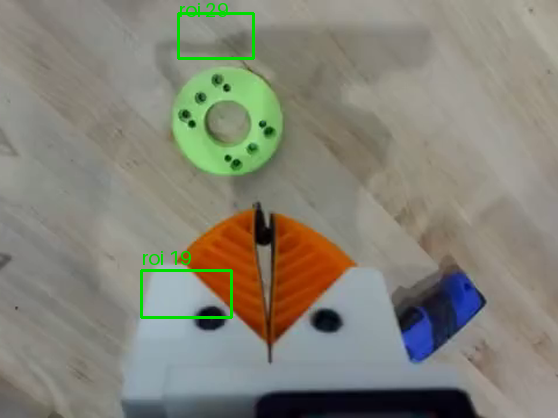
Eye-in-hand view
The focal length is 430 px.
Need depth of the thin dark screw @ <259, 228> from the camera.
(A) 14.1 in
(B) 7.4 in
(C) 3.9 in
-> B
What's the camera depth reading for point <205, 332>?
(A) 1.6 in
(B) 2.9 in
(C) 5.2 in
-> C
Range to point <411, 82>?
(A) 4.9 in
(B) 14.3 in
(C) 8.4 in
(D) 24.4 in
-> B
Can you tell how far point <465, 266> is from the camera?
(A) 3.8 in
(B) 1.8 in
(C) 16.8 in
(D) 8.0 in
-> C
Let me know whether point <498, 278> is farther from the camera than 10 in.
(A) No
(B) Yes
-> B
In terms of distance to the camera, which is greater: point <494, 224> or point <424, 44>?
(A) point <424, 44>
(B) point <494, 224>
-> B
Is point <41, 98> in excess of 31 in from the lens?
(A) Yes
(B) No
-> B
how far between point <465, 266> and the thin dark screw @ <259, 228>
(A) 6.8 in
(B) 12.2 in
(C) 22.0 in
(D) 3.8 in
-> B
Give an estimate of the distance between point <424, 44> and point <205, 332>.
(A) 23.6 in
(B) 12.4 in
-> B
